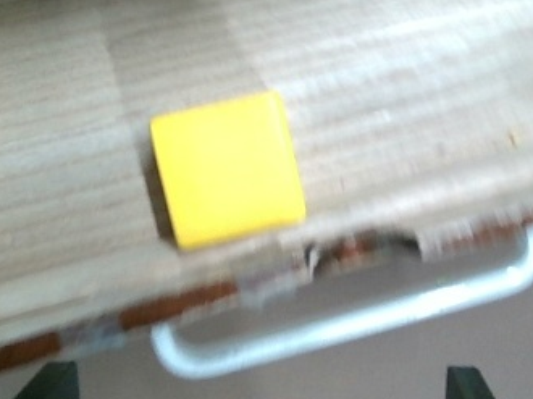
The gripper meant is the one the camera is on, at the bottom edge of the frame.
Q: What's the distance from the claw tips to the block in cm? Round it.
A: 9 centimeters in a straight line.
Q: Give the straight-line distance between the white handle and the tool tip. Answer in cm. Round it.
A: 14 centimeters.
